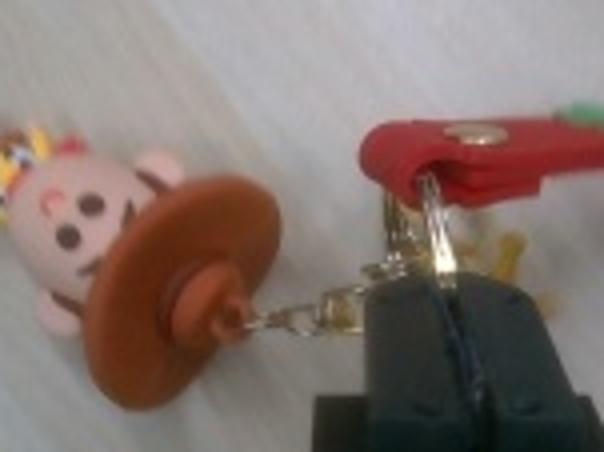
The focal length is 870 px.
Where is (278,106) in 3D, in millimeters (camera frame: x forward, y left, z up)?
(165, 4, 22)

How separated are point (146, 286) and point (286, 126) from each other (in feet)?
0.161

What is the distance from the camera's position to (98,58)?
174mm

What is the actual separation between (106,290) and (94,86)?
6.2 cm

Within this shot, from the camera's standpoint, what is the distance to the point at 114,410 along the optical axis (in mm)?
158

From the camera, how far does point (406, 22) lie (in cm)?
16.5

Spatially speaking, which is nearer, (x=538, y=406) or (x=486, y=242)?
(x=538, y=406)

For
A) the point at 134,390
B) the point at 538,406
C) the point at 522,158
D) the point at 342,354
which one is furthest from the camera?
the point at 342,354

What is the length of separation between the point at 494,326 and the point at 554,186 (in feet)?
0.226

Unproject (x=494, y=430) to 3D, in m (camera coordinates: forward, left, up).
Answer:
(0.077, -0.017, -0.018)

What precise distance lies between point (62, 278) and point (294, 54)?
0.062m

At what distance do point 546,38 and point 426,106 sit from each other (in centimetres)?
2.5

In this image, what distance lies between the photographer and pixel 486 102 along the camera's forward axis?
159 mm

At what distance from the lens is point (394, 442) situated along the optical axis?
76mm

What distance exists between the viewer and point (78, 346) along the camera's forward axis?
0.161 m

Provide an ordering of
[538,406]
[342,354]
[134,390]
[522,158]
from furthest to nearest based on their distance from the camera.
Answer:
[342,354] → [134,390] → [522,158] → [538,406]

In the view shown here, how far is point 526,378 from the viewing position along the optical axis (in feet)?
0.266

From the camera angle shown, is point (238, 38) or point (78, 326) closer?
point (78, 326)

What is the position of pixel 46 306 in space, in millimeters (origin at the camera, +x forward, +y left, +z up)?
(152, 44, -14)

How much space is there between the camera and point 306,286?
15.6cm

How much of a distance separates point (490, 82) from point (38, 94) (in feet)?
0.284

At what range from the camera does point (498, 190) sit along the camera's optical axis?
11.1cm

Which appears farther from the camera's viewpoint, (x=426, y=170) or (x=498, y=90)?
(x=498, y=90)
